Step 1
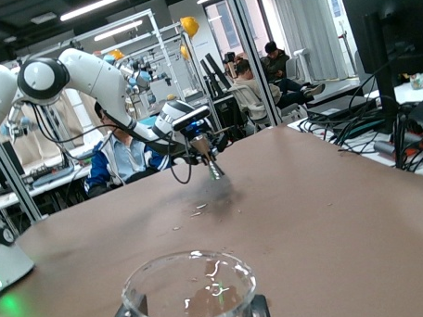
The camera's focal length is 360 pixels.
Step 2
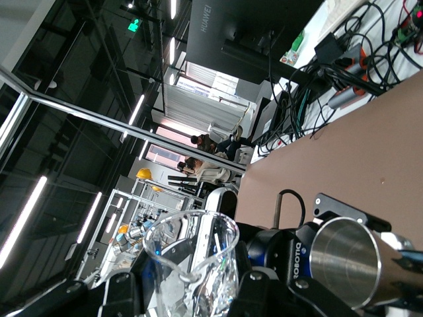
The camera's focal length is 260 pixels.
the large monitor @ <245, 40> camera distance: 795mm.
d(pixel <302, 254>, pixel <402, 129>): 309mm.
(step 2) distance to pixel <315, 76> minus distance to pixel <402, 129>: 342mm.
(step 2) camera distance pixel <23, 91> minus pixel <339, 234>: 999mm.
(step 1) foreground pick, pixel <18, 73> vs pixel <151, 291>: Pixel <151, 291>.
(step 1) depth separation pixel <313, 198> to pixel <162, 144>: 249mm.
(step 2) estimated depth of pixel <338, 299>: 98mm.
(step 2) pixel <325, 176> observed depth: 570mm.
